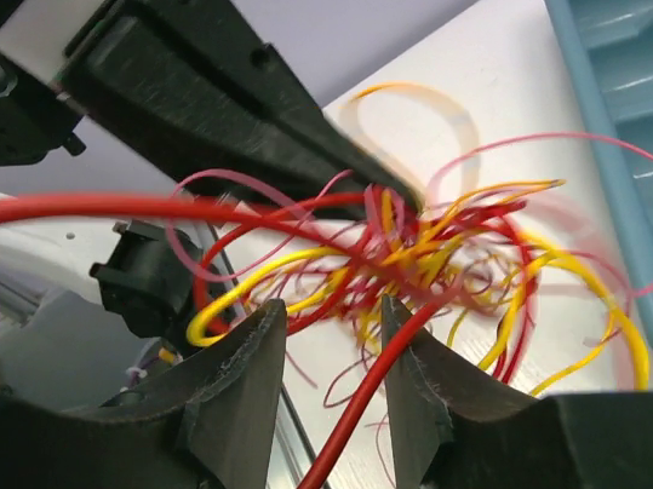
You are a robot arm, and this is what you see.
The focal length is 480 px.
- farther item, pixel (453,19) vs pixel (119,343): pixel (453,19)
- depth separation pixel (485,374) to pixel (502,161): 41.5 cm
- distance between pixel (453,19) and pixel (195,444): 78.8 cm
